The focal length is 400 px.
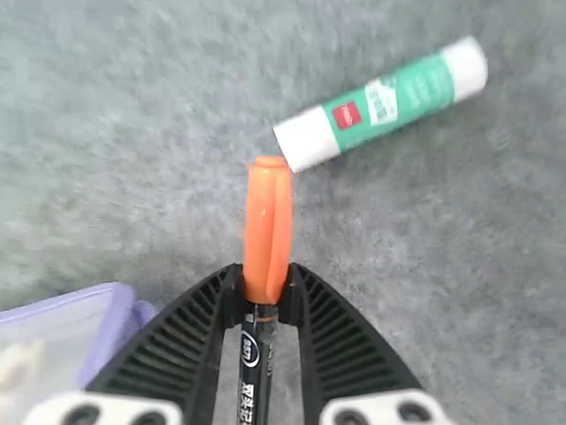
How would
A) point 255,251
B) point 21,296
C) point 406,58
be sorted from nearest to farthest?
point 255,251 → point 406,58 → point 21,296

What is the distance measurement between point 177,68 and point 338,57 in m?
0.070

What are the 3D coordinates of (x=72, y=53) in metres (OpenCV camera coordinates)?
(-0.097, -0.071, 0.178)

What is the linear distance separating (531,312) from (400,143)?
0.302ft

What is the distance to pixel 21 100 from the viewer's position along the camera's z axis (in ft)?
0.598

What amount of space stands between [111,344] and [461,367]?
0.485 ft

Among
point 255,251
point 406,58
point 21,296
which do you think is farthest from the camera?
point 21,296

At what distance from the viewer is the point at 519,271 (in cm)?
17.1

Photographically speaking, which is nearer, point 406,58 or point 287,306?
point 287,306

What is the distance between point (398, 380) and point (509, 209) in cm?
11.8

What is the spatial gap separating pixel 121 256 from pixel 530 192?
0.182 m

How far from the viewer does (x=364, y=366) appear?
0.282ft

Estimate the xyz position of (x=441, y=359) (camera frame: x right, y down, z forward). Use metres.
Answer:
(0.067, 0.065, 0.178)

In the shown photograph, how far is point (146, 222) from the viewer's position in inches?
7.22

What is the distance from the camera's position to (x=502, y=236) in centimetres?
17.0

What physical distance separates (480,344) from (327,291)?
4.01 inches

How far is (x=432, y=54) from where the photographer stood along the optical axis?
0.539 ft

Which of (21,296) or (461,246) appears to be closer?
(461,246)

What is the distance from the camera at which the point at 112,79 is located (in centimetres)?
17.7

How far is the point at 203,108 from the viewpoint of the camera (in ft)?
0.575

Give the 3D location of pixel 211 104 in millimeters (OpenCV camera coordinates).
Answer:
(-35, -47, 175)

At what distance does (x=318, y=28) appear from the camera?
16.7 centimetres
